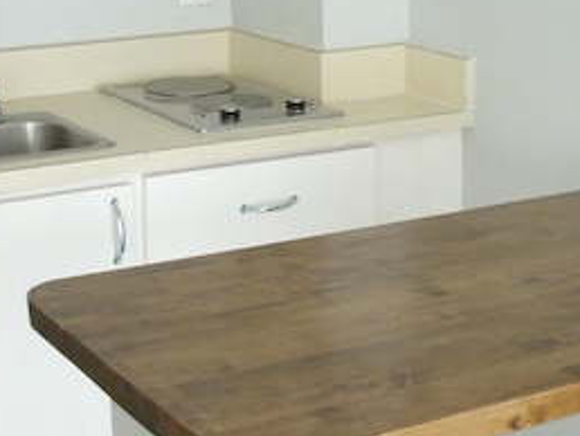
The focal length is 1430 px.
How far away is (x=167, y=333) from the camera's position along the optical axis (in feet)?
5.74

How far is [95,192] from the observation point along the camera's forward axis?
8.88ft

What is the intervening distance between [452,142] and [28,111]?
918 mm

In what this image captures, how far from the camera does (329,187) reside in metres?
2.94

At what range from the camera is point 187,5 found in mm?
3425

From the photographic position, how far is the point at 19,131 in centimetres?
303

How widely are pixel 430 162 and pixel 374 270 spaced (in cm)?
112

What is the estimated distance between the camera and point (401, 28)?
3172 millimetres

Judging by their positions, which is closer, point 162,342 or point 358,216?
point 162,342

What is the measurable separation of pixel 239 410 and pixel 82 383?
130 cm

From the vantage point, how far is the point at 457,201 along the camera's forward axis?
312 centimetres

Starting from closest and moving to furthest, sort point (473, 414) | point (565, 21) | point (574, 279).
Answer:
point (473, 414) → point (574, 279) → point (565, 21)

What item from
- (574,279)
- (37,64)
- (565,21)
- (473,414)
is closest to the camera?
(473,414)

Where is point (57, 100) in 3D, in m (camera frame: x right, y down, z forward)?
(-0.52, -0.26, 3.23)

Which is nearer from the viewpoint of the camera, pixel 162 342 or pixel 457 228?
pixel 162 342

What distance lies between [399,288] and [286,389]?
35 centimetres

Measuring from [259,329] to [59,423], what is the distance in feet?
3.78

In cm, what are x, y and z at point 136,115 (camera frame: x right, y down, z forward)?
(-33, -22, 307)

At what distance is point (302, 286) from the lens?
75.0 inches

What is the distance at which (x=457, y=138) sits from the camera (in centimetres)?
307

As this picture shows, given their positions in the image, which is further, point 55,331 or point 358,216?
point 358,216

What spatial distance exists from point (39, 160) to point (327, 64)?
730 mm

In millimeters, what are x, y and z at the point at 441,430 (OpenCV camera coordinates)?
(159, 221, 1514)
